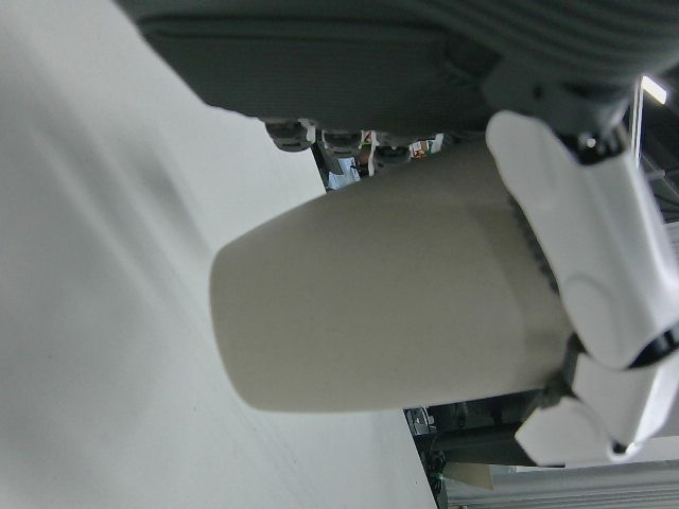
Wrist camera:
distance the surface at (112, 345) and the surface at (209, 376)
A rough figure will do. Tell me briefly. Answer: Approximately 9 centimetres.
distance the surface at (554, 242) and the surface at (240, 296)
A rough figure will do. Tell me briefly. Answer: Approximately 8 centimetres.
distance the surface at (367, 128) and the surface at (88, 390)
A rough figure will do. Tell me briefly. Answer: Approximately 18 centimetres.
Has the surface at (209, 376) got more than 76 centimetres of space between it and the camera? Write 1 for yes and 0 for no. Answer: 0
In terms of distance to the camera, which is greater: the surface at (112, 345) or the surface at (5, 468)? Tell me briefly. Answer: The surface at (112, 345) is the farther one.
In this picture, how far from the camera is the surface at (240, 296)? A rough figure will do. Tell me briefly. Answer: Approximately 14 centimetres.
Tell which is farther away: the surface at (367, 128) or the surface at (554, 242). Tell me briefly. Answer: Looks like the surface at (367, 128).
